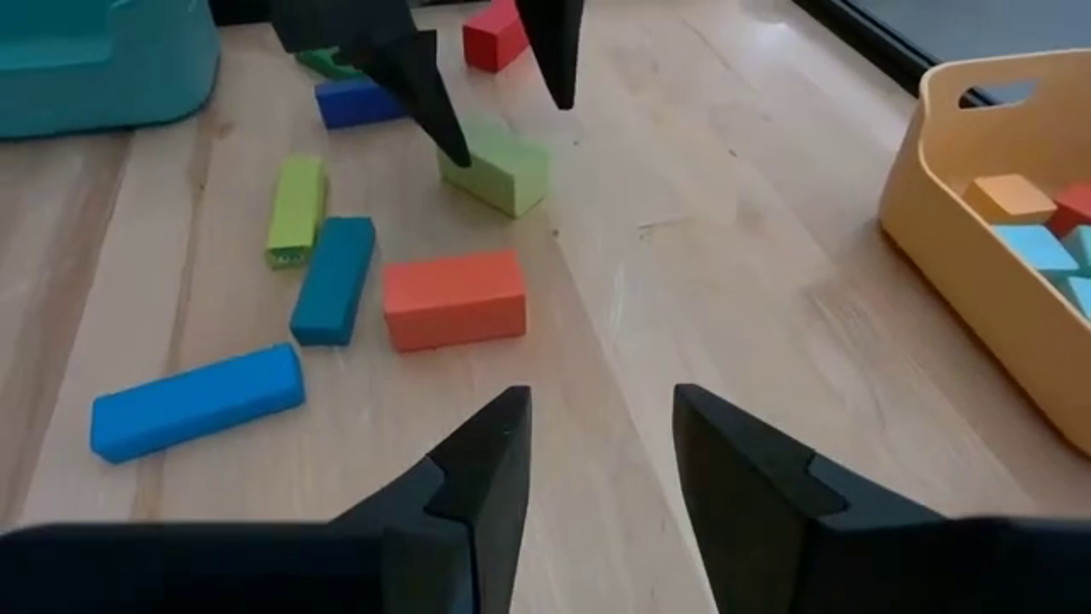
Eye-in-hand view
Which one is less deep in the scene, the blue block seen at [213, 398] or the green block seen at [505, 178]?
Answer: The blue block.
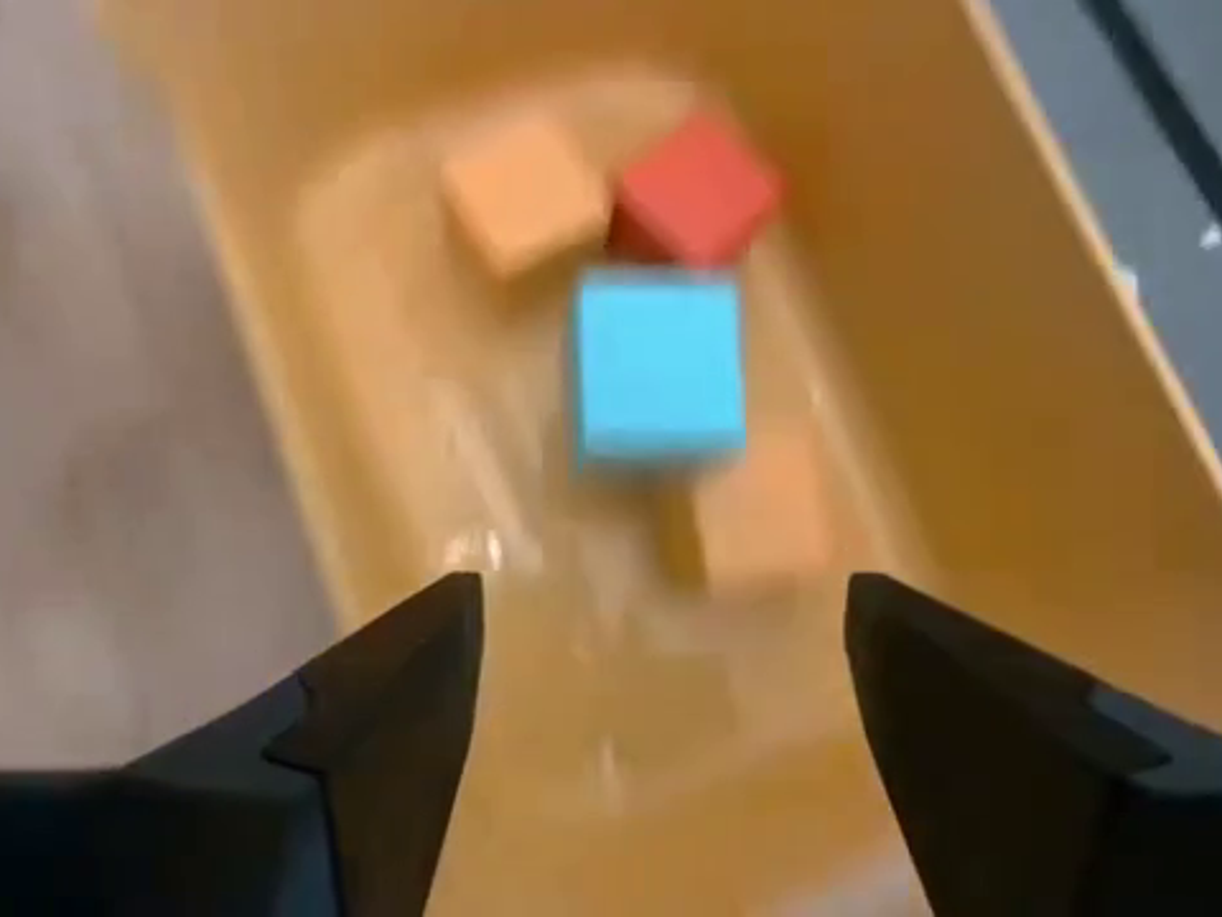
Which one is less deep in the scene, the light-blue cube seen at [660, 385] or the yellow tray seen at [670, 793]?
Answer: The light-blue cube.
